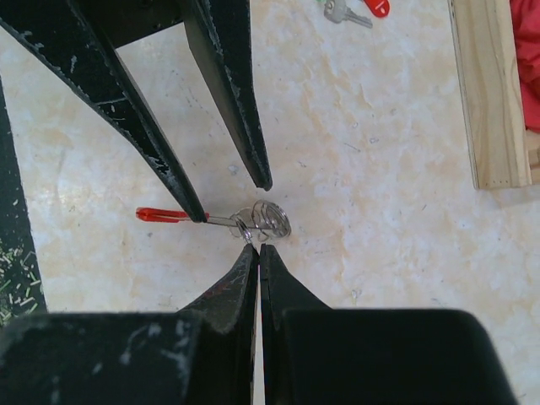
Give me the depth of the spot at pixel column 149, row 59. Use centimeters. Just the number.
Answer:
27.4
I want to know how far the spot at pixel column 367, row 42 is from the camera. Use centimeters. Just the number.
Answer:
32.8
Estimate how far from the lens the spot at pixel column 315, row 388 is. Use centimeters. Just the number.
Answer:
3.0
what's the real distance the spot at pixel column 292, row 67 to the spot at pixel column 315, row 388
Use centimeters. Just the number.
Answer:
31.4
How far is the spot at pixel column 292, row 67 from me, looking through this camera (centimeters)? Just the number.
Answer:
30.7
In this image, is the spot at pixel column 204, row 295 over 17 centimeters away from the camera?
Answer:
no
